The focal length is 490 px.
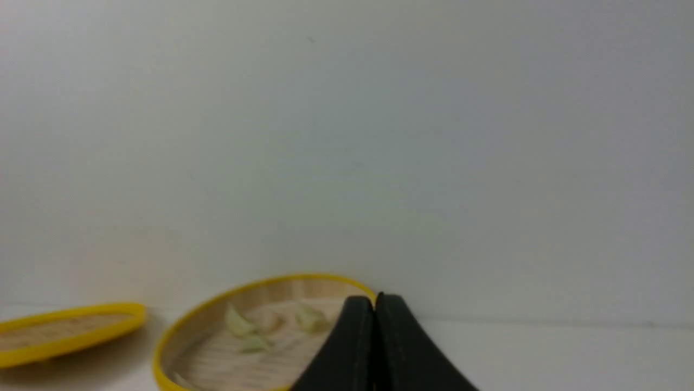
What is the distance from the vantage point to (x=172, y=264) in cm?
65.7

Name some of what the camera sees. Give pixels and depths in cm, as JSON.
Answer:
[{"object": "basket", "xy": [211, 311], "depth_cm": 52.9}]

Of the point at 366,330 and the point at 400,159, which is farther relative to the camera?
the point at 400,159

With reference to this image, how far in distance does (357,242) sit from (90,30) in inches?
15.43

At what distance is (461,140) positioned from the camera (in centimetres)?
52.4

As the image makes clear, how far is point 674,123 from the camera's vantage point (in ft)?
1.569

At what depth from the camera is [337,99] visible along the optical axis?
1.742ft

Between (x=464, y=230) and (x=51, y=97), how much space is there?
0.524m

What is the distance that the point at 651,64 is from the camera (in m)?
0.459

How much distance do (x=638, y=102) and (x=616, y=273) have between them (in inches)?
7.34

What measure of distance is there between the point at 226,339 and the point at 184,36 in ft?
1.085

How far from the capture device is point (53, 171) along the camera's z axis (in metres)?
0.645

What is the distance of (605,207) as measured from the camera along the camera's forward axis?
52.2cm

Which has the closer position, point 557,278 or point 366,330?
point 366,330

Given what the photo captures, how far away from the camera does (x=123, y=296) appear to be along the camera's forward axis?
0.692m

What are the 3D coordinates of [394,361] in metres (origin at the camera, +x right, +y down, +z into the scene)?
(0.006, 0.027, 0.085)

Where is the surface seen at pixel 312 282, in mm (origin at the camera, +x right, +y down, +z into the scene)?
(-52, 89, 558)
